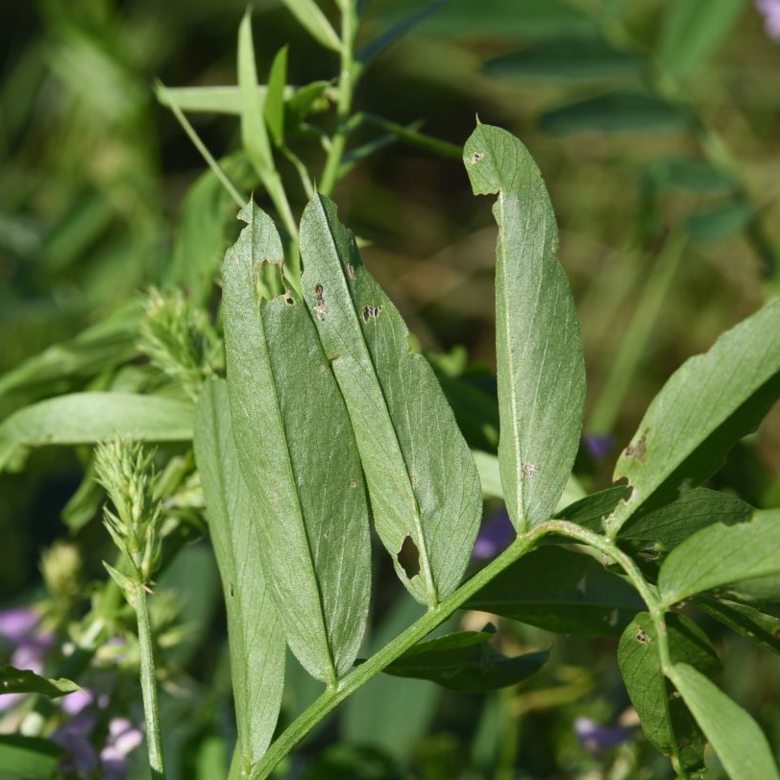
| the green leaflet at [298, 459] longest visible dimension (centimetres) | 4.3 |
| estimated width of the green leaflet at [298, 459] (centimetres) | 1.0 |
